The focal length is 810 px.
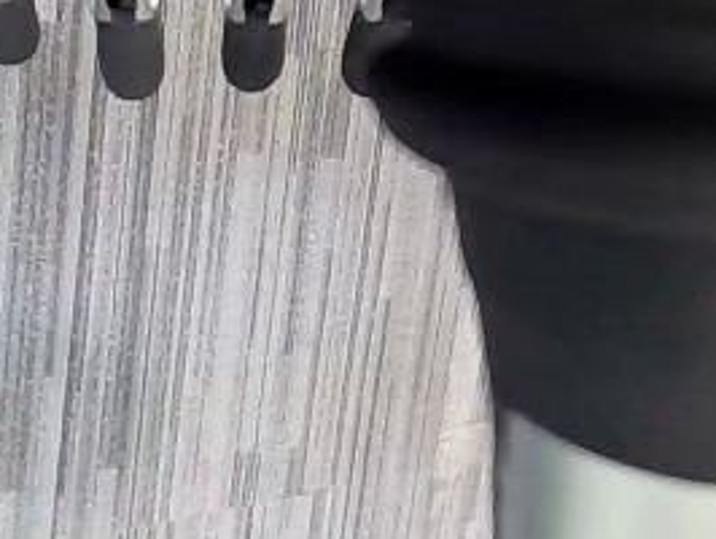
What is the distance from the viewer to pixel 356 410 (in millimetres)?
1020

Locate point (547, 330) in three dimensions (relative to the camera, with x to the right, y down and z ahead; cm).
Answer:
(1.4, 0.5, 6.8)

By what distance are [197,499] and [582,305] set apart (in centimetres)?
86.4

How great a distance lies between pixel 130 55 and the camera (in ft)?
0.560

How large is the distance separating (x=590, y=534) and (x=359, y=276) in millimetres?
895

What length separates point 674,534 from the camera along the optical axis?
68mm

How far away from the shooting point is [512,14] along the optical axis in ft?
0.203

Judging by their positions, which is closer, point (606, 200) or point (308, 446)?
point (606, 200)

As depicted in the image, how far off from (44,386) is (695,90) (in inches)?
28.84

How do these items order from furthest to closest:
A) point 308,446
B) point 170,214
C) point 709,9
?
point 308,446
point 170,214
point 709,9

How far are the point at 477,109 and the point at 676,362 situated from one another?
0.023 m

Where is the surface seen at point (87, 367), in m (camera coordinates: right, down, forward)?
(-0.253, 0.094, 0.740)

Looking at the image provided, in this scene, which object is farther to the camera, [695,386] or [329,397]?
[329,397]

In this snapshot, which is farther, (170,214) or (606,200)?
(170,214)

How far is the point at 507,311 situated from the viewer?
0.235 ft

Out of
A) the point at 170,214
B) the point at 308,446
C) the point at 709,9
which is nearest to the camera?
the point at 709,9

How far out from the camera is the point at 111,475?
0.787 m

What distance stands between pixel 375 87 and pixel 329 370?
90.7 cm

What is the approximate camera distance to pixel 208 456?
2.857ft

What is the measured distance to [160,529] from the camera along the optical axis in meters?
0.848

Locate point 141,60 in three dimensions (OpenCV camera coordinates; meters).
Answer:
(-0.048, -0.046, 0.173)

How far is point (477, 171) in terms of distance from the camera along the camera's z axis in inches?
2.60

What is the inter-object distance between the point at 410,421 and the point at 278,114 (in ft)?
1.536
